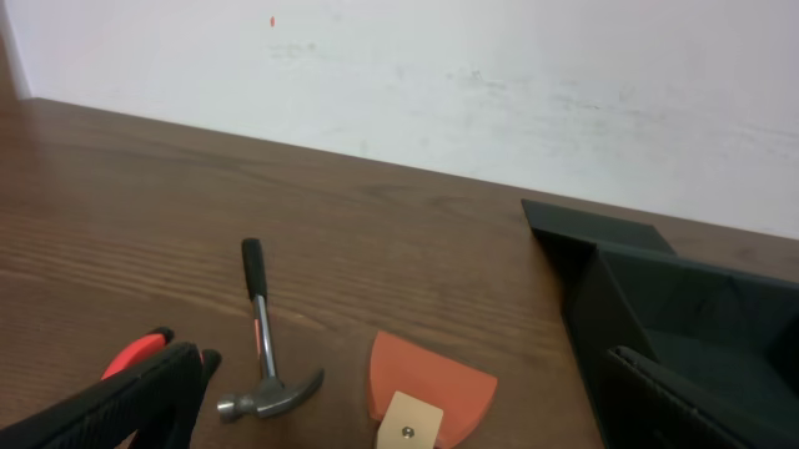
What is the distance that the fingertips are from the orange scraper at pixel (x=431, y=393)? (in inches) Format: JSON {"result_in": 7.8}
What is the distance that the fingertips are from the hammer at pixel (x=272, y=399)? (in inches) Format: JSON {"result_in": 7.3}
